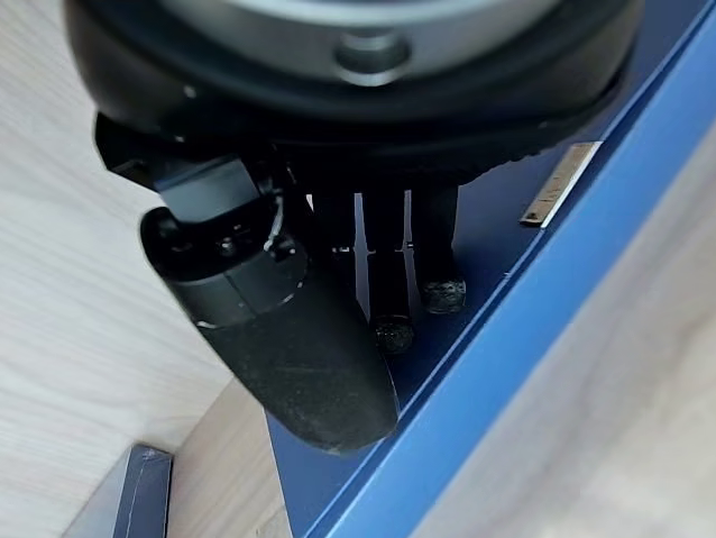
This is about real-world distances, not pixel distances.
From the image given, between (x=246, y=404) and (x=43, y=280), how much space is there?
0.208 m

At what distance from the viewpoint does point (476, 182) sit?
13.4cm

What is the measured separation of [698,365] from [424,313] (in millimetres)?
97

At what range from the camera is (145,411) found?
14.79 inches

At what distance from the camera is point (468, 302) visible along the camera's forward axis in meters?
0.106

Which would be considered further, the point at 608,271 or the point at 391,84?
the point at 608,271

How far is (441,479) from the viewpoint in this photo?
0.463 ft

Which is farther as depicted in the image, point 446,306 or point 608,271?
point 608,271

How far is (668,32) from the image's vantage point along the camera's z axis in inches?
4.19

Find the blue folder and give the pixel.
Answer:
(493, 327)

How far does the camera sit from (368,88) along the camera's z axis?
2.07 inches

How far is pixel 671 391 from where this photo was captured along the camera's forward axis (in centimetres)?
12.0

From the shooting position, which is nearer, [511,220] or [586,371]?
[511,220]

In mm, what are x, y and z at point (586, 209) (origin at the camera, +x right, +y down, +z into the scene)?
(68, -18, 103)

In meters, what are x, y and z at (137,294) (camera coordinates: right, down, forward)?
(-0.214, 0.025, 0.331)

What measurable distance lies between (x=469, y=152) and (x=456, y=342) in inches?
2.27

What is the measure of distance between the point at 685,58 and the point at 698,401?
108 mm

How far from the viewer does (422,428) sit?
0.337 ft
